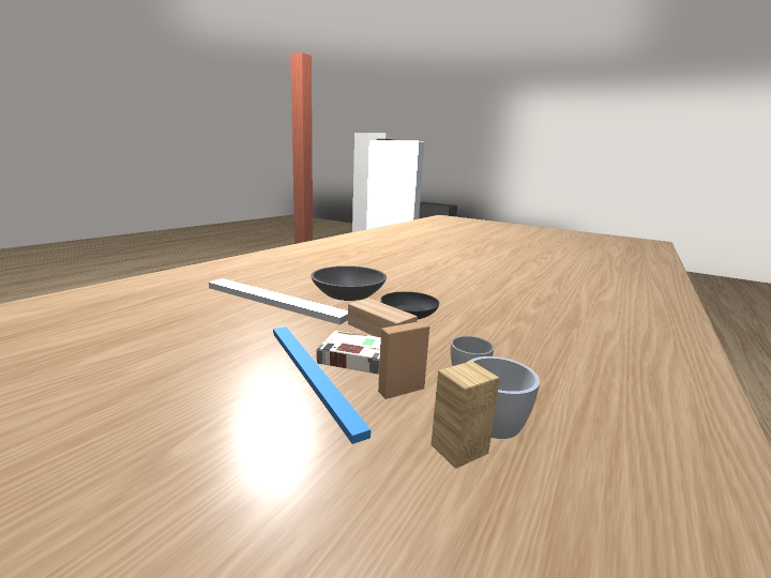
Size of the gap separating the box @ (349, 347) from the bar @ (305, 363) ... 0.2in
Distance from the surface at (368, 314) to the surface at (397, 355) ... 6.3in
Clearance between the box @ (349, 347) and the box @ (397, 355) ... 1.1in
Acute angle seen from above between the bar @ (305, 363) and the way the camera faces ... 31°
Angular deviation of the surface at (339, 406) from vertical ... 89°
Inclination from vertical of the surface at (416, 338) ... 0°
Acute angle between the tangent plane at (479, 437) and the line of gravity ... 0°
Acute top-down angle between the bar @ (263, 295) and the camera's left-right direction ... 29°
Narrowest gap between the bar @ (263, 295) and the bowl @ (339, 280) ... 1.5in
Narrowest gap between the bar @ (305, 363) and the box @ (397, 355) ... 1.6in
